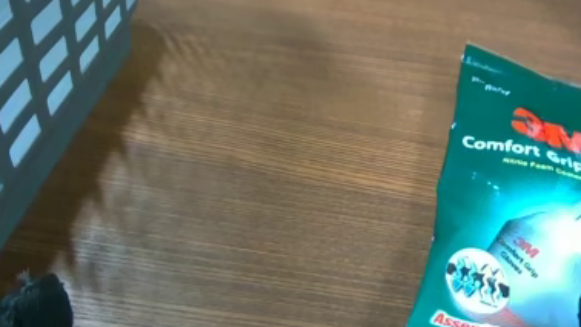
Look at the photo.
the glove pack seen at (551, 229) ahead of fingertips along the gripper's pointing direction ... 142 millimeters
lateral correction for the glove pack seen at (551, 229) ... Right
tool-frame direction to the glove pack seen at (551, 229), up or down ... Down
